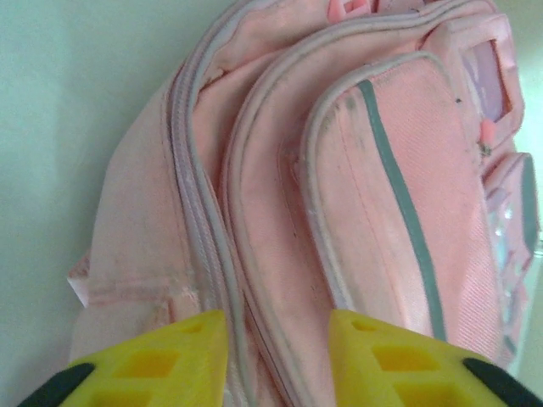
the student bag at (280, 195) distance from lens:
13.6 centimeters
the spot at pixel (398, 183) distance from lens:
16.8 centimeters
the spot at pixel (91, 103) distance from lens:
14.2 centimeters
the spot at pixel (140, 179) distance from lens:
11.9 centimeters
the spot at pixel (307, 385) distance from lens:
12.4 centimeters
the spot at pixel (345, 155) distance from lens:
14.4 centimeters
